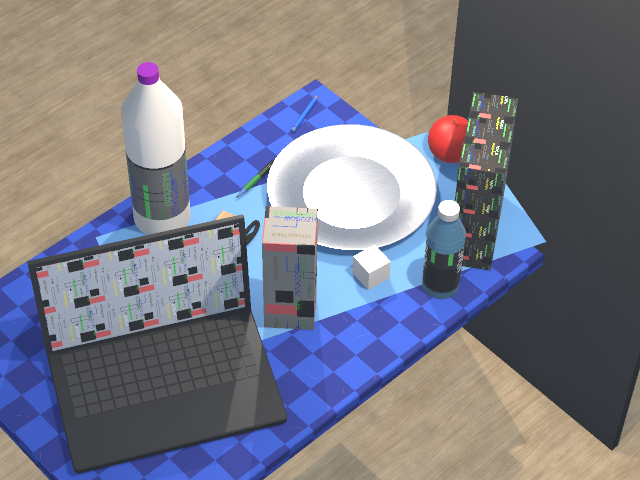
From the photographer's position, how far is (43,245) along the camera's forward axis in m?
3.590

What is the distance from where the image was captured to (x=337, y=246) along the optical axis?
237.6cm

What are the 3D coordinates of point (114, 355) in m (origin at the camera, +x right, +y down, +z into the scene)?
(-0.294, 0.165, 2.248)

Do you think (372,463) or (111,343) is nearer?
(111,343)

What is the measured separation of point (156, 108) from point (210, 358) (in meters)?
0.363

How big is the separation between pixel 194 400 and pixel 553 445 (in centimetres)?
126.1

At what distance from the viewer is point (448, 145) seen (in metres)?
2.465

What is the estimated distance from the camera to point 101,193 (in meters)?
3.695

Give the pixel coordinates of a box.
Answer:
(289, 267)

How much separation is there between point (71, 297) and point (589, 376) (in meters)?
1.338

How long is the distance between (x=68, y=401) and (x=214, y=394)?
204mm

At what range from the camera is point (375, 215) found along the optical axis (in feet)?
7.995

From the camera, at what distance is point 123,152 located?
378.1 centimetres

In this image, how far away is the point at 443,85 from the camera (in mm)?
3942

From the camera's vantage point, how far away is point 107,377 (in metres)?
2.224

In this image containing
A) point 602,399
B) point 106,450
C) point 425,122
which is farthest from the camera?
point 425,122

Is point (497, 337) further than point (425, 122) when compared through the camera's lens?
No

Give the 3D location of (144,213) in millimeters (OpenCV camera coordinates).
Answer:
(-265, -40, 2374)
